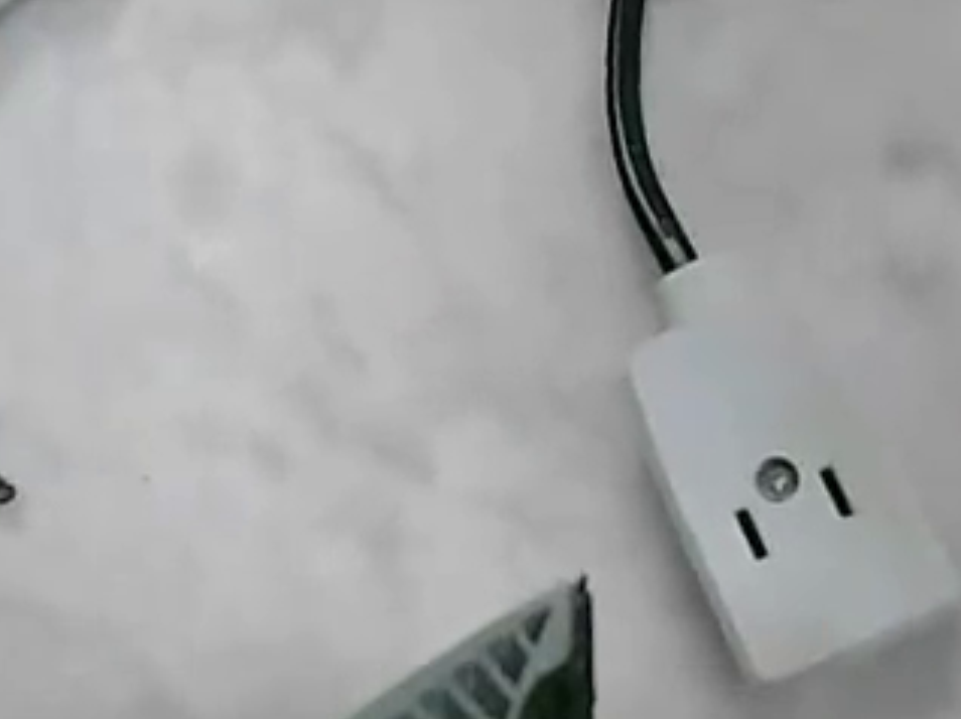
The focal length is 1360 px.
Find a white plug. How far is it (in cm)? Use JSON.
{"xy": [823, 563], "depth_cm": 18.1}
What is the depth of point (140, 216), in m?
0.215
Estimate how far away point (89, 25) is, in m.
0.218
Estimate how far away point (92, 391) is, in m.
0.215
